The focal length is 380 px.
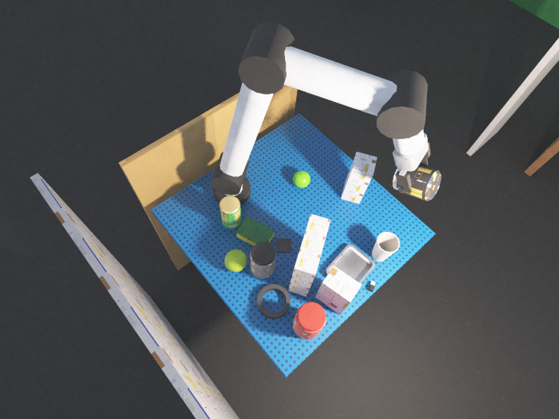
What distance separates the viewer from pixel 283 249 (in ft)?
4.197

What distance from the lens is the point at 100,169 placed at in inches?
87.17

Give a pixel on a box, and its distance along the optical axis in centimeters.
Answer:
(358, 177), 124.9 centimeters

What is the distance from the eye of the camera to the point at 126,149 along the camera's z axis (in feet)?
7.513

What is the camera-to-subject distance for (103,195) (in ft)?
7.007

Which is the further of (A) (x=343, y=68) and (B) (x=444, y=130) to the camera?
(B) (x=444, y=130)

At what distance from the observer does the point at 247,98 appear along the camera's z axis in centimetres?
90.0

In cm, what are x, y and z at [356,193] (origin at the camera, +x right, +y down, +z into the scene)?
(26.7, -5.7, 132.8)

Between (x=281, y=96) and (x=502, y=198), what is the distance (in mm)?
1575

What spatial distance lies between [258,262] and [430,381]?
1.183 meters

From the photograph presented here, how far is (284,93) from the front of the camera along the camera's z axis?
1.465 meters

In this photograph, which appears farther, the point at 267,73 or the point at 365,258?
the point at 365,258

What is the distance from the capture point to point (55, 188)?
2.141 meters

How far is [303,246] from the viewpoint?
3.476ft

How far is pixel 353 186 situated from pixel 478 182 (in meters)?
1.391

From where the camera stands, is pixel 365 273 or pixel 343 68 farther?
pixel 365 273

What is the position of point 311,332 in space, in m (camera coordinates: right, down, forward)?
(0.089, 0.338, 1.056)

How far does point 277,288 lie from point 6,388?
137.4 centimetres

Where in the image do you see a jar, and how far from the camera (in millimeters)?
(309, 320), 1052 millimeters
